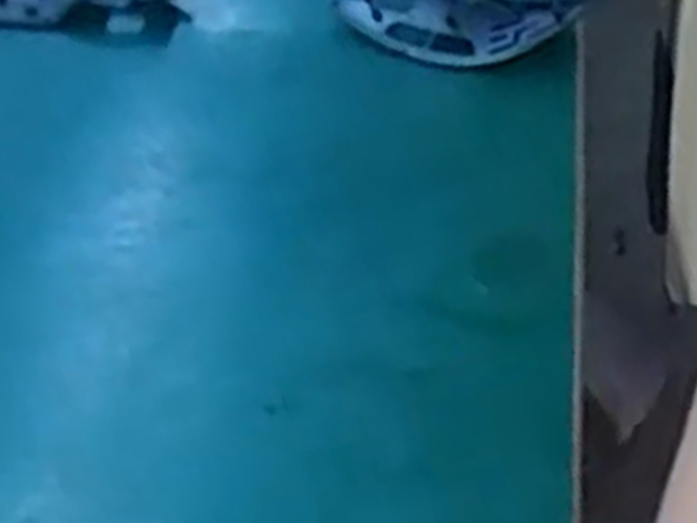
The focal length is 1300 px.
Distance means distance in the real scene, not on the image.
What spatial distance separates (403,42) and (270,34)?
0.06 metres

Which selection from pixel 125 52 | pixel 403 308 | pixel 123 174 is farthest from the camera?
pixel 125 52

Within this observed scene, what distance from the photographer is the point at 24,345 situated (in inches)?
16.73

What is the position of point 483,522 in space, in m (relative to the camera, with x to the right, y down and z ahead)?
(0.038, 0.074, 0.367)

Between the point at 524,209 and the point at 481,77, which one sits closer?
the point at 524,209

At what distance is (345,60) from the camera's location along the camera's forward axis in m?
0.52

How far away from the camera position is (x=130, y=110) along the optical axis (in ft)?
1.63

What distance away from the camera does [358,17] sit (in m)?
0.52

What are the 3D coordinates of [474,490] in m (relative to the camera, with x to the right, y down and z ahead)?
(0.037, 0.066, 0.375)

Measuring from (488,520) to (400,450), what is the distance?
0.04 meters

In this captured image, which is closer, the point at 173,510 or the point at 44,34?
the point at 173,510

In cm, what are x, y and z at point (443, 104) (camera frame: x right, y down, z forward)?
(3.6, -5.9, 49.5)

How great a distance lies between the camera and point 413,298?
431mm

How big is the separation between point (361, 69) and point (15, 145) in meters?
0.14

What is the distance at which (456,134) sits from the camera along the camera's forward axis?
0.48 meters

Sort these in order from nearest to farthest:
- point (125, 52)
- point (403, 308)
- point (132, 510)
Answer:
point (132, 510) → point (403, 308) → point (125, 52)

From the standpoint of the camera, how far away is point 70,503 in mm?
387

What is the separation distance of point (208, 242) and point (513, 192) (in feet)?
0.35

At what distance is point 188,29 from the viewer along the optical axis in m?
0.53

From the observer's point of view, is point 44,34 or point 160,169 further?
point 44,34

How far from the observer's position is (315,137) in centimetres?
49.1

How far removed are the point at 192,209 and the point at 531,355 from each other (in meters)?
0.14

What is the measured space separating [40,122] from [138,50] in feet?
0.18
